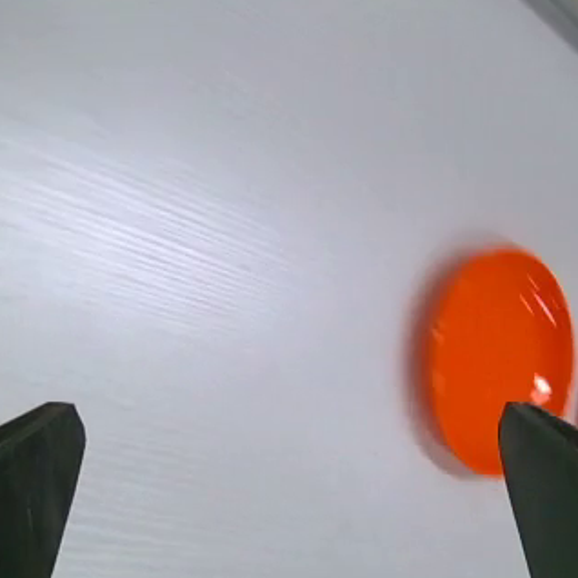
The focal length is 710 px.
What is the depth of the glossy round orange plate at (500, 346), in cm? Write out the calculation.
Real span ≈ 14.8 cm
Opposite edges: (499, 249), (499, 475)
Span in pixels = 475 - 249 = 226 px
Distance from the camera = focal length * real span / span in pixels = 710 * 14.8 / 226 = 46.5 cm
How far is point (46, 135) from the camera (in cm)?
29.1
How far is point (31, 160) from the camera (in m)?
0.29
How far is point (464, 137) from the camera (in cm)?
45.1
